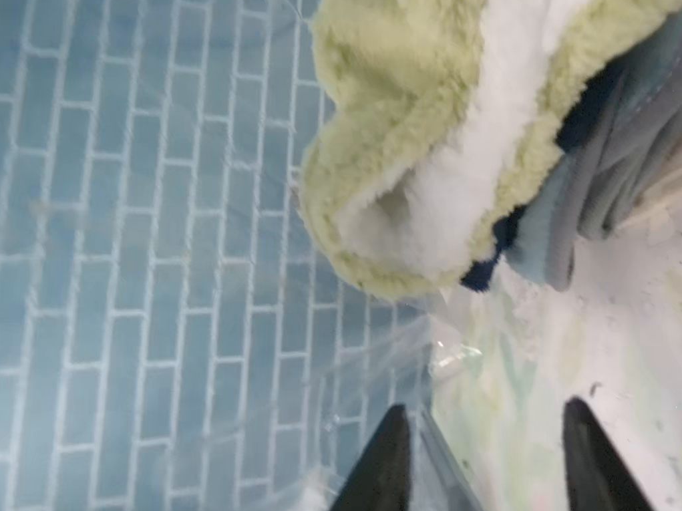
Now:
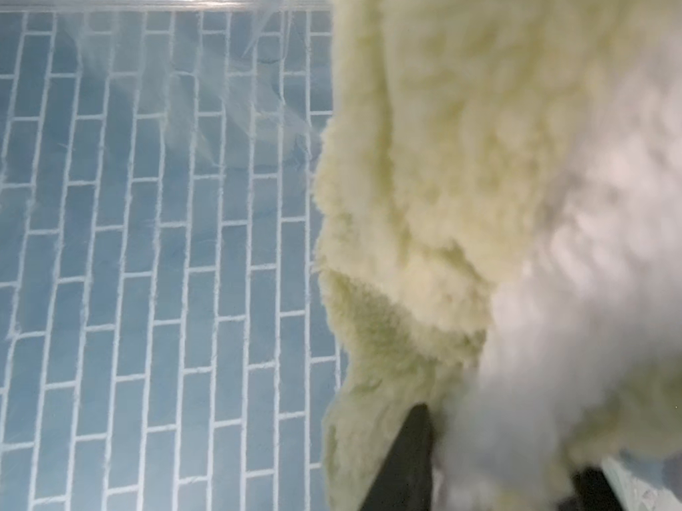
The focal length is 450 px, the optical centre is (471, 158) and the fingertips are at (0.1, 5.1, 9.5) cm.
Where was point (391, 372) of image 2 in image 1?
[380, 96]
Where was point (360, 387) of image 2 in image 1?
[351, 107]
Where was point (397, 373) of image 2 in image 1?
[385, 97]
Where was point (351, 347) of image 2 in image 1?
[347, 91]
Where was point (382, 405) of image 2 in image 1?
[368, 115]
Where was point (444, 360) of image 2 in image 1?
[422, 96]
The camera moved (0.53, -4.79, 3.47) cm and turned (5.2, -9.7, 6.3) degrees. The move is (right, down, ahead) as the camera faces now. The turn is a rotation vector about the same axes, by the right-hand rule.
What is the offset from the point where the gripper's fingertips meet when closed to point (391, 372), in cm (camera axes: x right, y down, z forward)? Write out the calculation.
Match in image 1: (380, 96)
Lens distortion: small, but non-square pixels can throw off triangulation
Depth by eye: about 9.8 cm
Right of the camera: about -1.8 cm
Down from the camera: about 4.3 cm
From the fingertips = (right, down, depth) - fingertips = (-1.8, 4.3, 9.8) - (0.1, 5.1, 9.5) = (-1.9, -0.8, 0.3) cm
Between the fingers? maybe
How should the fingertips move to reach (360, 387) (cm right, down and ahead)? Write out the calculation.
Match in image 1: (351, 107)
Lens distortion: small, but non-square pixels can throw off triangulation
Depth by eye: about 10.2 cm
Right of the camera: about -2.5 cm
Down from the camera: about 4.8 cm
From the fingertips = (right, down, depth) - fingertips = (-2.5, 4.8, 10.2) - (0.1, 5.1, 9.5) = (-2.6, -0.3, 0.7) cm
Between the fingers? maybe
